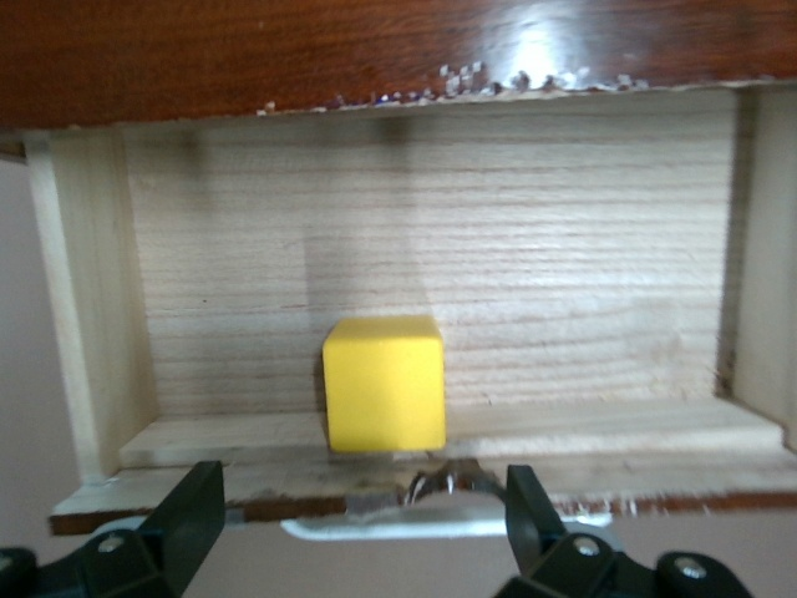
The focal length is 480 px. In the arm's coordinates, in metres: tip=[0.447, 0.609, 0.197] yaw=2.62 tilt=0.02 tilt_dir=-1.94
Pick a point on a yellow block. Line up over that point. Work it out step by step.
Yellow block: pixel (382, 361)
Spot straight below the gripper: (375, 436)
Gap right in the image ≈ 0.004 m
Gap up in the image ≈ 0.032 m
Image right, in the arm's axes = (cos(yaw), sin(yaw)) = (cos(2.62), sin(2.62)) = (-0.867, 0.498)
Image up, in the arm's axes = (-sin(yaw), cos(yaw)) = (-0.498, -0.867)
Move = gap right × image right + gap up × image up = 0.004 × (-0.867, 0.498) + 0.032 × (-0.498, -0.867) = (-0.019, -0.026) m
New position = tip + move = (0.447, 0.609) + (-0.019, -0.026) = (0.428, 0.583) m
Distance to move = √((-0.019)² + (-0.026)²) = 0.032 m
Lined up already (within 0.02 m)? 0.032 ≥ 0.02, so no
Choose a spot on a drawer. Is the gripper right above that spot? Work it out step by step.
Drawer: pixel (595, 243)
Spot straight below the gripper: (375, 436)
Gap right in the image ≈ 0.108 m
Gap up in the image ≈ 0.079 m
Image right, in the arm's axes = (cos(yaw), sin(yaw)) = (cos(2.62), sin(2.62)) = (-0.867, 0.498)
Image up, in the arm's axes = (-sin(yaw), cos(yaw)) = (-0.498, -0.867)
Move = gap right × image right + gap up × image up = 0.108 × (-0.867, 0.498) + 0.079 × (-0.498, -0.867) = (-0.133, -0.015) m
New position = tip + move = (0.447, 0.609) + (-0.133, -0.015) = (0.314, 0.594) m
Distance to move = √((-0.133)² + (-0.015)²) = 0.134 m
Lined up (within 0.02 m)? 0.134 ≥ 0.02, so no
